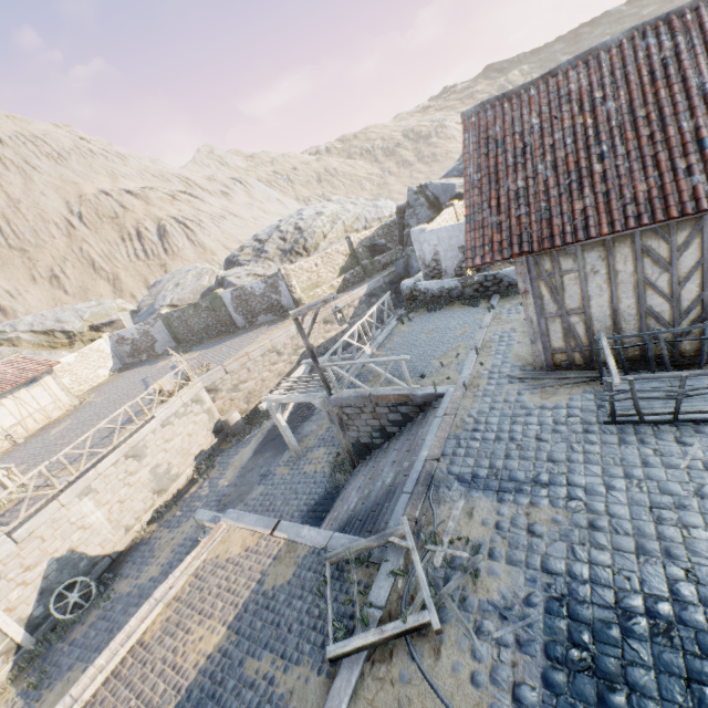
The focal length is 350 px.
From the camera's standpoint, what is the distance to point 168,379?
1703 centimetres

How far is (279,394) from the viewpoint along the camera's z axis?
45.2 ft

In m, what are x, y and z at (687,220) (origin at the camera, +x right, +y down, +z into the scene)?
(5.57, -2.23, 5.91)

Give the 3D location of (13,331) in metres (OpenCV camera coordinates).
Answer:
(-28.98, -1.93, 30.16)

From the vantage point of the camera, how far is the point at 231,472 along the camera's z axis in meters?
15.8

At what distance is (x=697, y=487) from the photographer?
4.88 m

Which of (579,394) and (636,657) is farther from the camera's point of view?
(579,394)

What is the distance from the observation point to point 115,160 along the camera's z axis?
247ft

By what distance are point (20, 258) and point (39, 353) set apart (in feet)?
115

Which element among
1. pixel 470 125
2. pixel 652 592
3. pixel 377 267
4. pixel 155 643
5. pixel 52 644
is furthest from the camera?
pixel 377 267

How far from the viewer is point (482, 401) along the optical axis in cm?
830

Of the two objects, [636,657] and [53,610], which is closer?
[636,657]

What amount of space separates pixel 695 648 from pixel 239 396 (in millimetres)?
18952

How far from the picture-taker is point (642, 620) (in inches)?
153

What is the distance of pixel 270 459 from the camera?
15.6 meters

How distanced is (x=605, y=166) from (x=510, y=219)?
178 cm

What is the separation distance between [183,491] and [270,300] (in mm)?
13659

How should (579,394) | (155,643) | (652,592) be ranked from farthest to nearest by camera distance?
(579,394) → (155,643) → (652,592)

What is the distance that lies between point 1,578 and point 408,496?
13.1 meters

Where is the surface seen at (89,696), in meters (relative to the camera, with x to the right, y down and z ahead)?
(-4.08, 5.27, 5.45)

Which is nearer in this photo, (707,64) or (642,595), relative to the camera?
(642,595)

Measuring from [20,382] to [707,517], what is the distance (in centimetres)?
2974

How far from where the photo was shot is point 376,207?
3509cm
